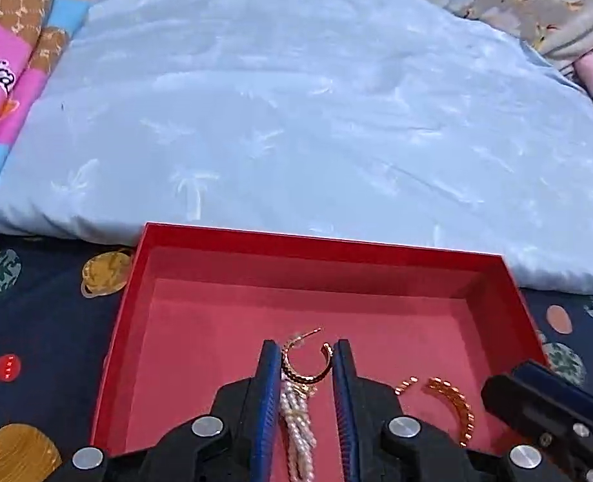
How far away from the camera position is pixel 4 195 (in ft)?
0.761

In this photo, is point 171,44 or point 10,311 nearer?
point 10,311

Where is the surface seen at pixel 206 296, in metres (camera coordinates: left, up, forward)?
(0.057, -0.035, 0.247)

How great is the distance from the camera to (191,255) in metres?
0.236

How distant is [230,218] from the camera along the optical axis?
257 millimetres

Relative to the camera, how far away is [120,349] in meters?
0.175

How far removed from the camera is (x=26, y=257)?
246mm

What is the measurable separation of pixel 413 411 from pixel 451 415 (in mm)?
26

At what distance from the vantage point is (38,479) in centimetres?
14.7

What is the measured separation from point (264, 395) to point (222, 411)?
1.1 centimetres

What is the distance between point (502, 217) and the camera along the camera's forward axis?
318mm

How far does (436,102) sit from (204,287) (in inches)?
15.31

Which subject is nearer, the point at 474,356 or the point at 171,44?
the point at 474,356

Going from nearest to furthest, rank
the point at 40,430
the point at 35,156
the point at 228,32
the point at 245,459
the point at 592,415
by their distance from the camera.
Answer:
the point at 245,459
the point at 592,415
the point at 40,430
the point at 35,156
the point at 228,32

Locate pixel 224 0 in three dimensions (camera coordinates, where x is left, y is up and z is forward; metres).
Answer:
(0.135, 0.448, 0.636)

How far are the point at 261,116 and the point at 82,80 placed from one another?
19.8 centimetres

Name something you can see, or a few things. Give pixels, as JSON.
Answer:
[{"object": "gold hoop earring", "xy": [304, 367]}, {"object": "pearl strand", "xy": [297, 435]}]

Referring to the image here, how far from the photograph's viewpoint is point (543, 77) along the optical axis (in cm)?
78.9
